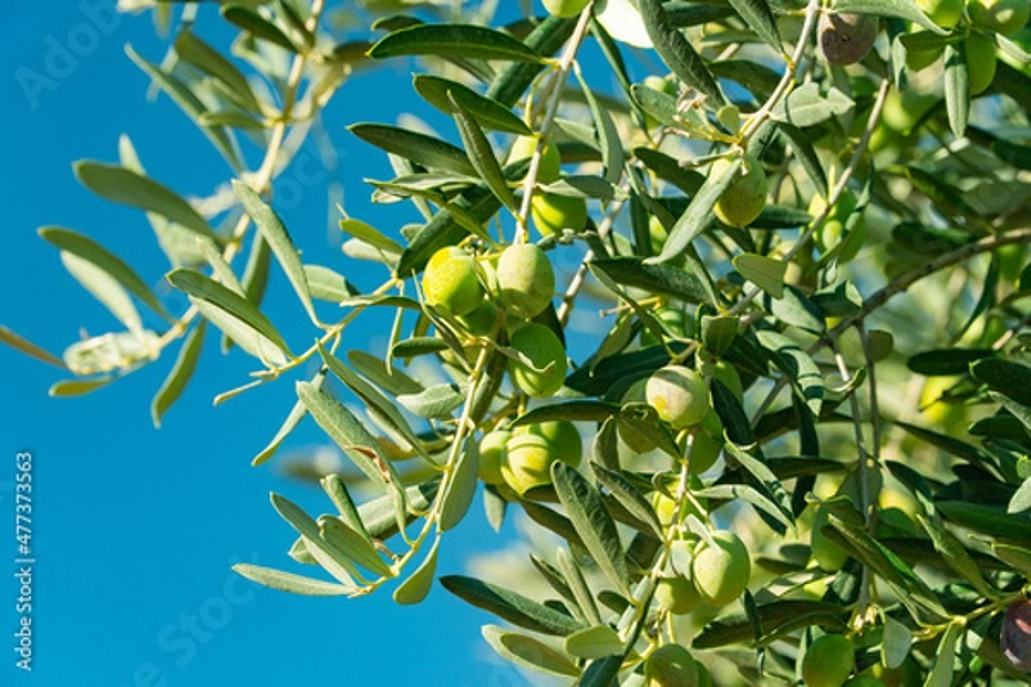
Determine whether the green olive located at (x=741, y=191) is narrower than 3.5 cm.
Answer: yes
Planning a pinch grasp on the narrow green leaf located at (x=452, y=43): how wide is it? In cm, please. Leave out the unit.
Answer: 1.0
Tell me the actual length of the narrow green leaf located at (x=452, y=43). In cm, please. Leave out the unit.
Answer: 5.3
Give me the range from the camera to the unripe olive located at (x=524, y=280). In cm, please. Leave out the unit.
Answer: 59.1
Does the unripe olive located at (x=524, y=280) measure wider than 2.8 cm across?
Answer: no
